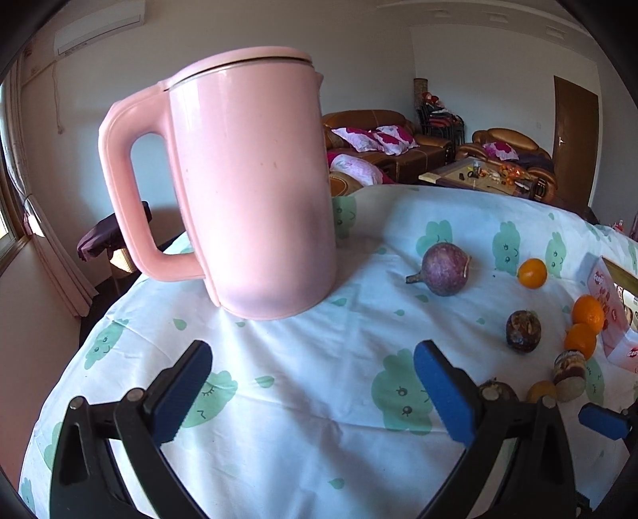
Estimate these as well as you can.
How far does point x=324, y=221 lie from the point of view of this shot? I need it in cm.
20.4 centimeters

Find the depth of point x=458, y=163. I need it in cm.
172.5 centimeters

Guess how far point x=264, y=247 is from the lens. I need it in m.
0.178 meters

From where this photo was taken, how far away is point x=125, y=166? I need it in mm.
128 millimeters

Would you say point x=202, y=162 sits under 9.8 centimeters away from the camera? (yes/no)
no

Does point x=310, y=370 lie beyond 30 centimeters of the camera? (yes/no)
no

